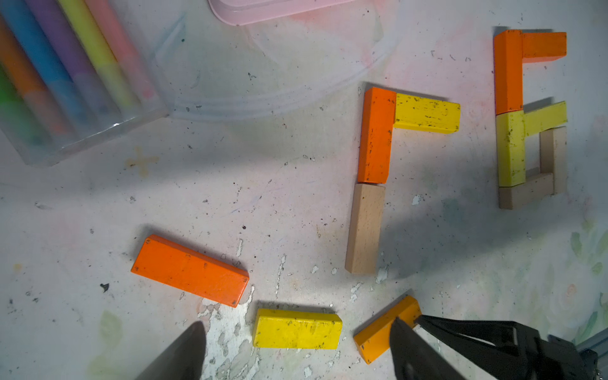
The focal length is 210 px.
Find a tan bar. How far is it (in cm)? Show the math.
Location: (364, 230)
Opposite edges: (359, 273), (370, 184)
Span in pixels = √((370 - 359)² + (273 - 184)²) = 90 px
True span ≈ 8.9 cm
Distance from the camera = focal length × true span / span in pixels = 210 × 8.9 / 90 = 20.8 cm
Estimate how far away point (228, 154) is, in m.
0.190
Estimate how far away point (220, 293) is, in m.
0.188
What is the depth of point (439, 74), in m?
0.247
